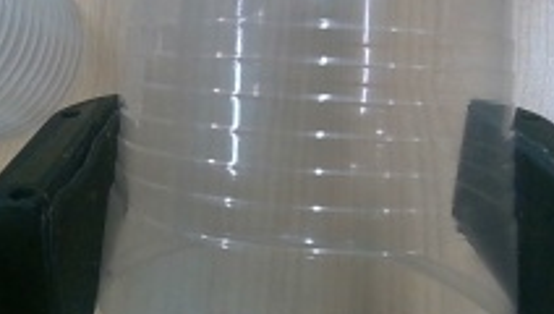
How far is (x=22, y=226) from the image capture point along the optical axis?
6.8 centimetres

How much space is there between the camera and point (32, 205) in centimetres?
6.7

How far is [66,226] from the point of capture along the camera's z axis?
7.4 centimetres

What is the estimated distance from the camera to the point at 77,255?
0.08 metres

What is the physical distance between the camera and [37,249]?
6.9 centimetres

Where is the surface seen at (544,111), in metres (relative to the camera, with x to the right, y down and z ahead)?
(0.082, -0.014, 0.179)

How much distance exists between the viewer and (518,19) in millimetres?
185

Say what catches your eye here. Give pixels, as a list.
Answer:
- clear cup (320, 132)

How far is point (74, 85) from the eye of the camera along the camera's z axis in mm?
220

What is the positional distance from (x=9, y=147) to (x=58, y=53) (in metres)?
0.05

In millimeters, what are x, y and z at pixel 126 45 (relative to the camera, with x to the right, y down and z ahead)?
(-59, -44, 218)

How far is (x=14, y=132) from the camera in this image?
220mm

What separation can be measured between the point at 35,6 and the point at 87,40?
3.3cm
